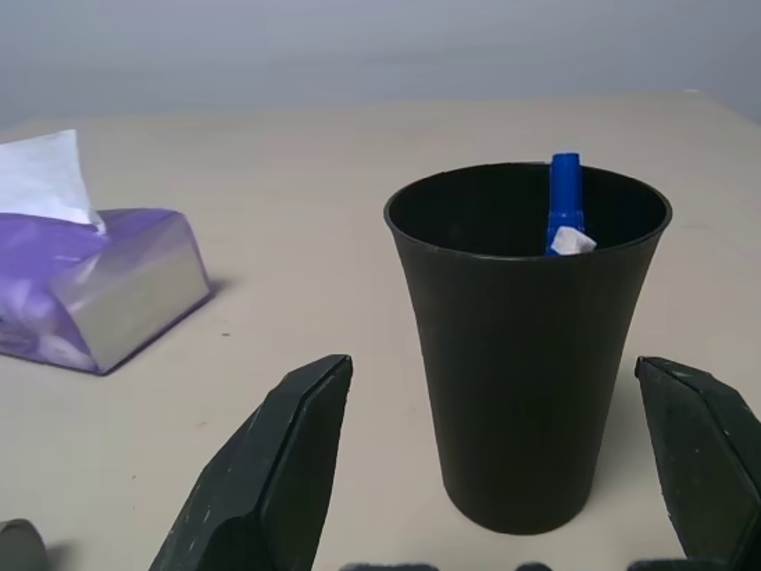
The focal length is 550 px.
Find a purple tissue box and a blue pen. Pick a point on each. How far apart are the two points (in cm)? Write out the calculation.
Purple tissue box: pixel (88, 298), depth ≈ 29.3 cm
Blue pen: pixel (565, 179), depth ≈ 18.3 cm
Offset in the image plane ≈ 23.2 cm
Depth offset = 29.3 − 18.3 = 11.0 cm
Distance = √(offset in the image plane² + depth offset²) = √(23.2² + 11.0²) = 25.7 cm
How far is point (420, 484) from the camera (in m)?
0.232
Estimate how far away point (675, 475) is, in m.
0.103
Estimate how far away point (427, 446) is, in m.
0.251
